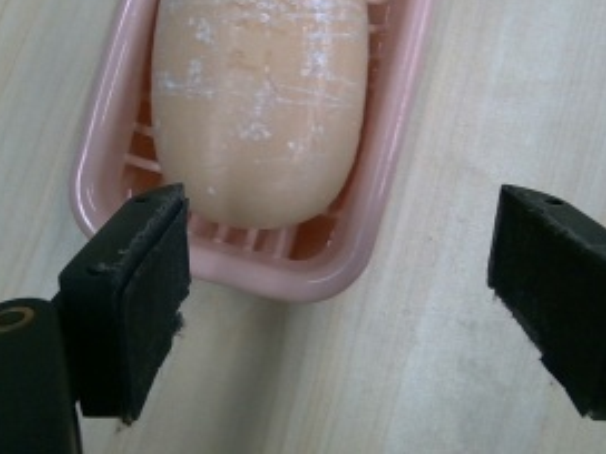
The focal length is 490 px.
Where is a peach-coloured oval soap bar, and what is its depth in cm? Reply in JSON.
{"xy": [261, 34], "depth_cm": 12.0}
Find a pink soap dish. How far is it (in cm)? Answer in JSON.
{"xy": [297, 263], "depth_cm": 13.7}
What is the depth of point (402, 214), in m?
0.163
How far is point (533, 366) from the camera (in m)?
0.162
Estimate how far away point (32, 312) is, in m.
0.065
